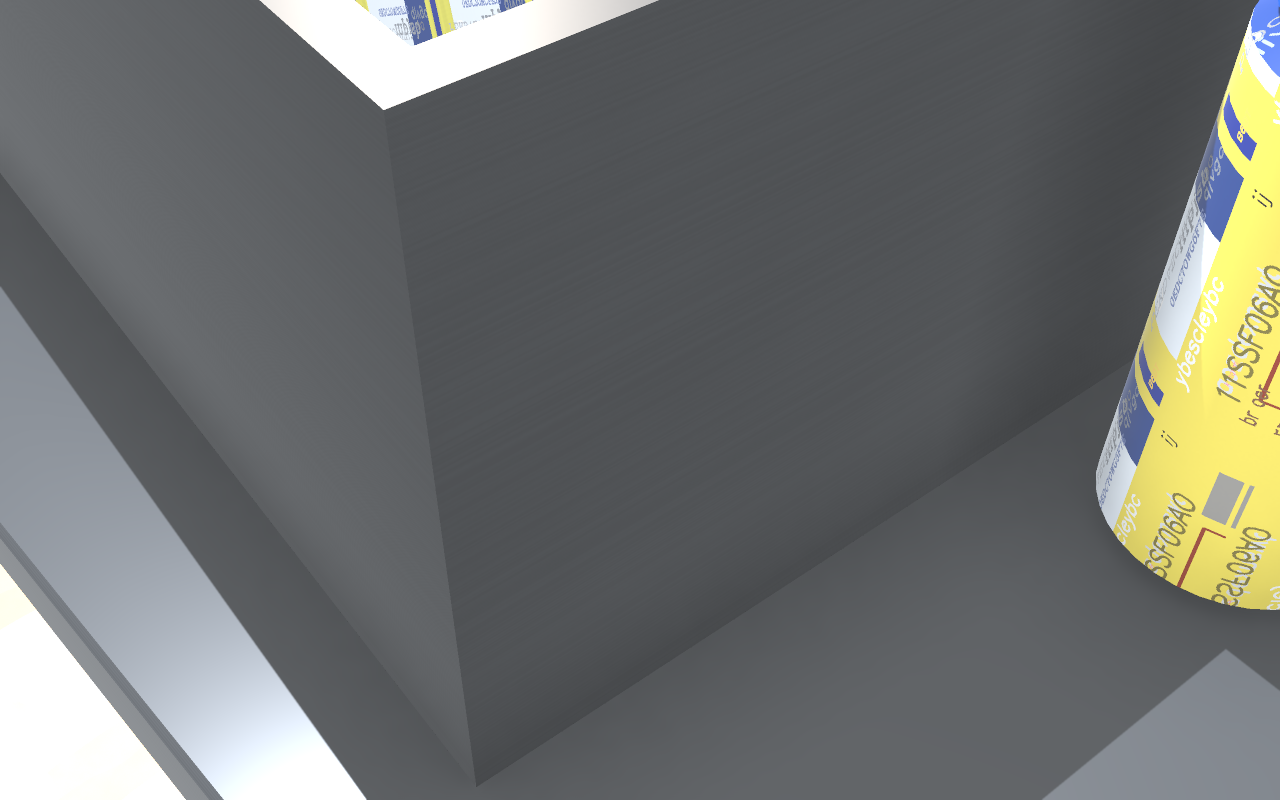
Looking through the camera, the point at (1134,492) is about 341 mm away.
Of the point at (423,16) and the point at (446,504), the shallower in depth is the point at (446,504).
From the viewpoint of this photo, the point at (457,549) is 257 mm away.
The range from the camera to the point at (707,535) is 311 mm.
